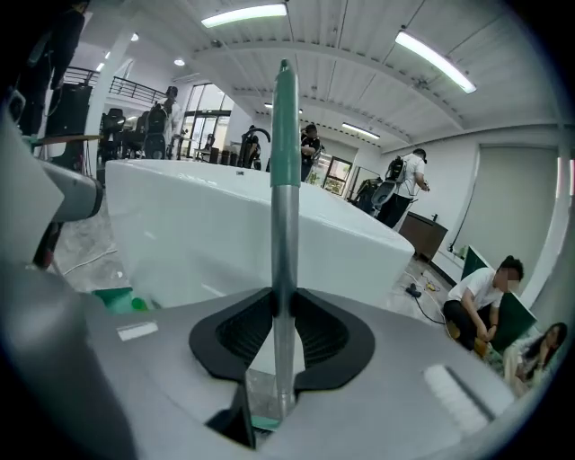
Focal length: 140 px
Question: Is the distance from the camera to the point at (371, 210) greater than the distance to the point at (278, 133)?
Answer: Yes

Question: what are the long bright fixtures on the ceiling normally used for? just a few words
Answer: lighting up the room

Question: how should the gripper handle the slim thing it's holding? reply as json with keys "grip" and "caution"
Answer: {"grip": "hold it gently but firmly around the barrel with both fingers", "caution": "don't squeeze too hard or let it tilt and slip out"}

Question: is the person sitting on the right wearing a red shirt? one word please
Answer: no

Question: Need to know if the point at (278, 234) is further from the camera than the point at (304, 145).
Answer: No

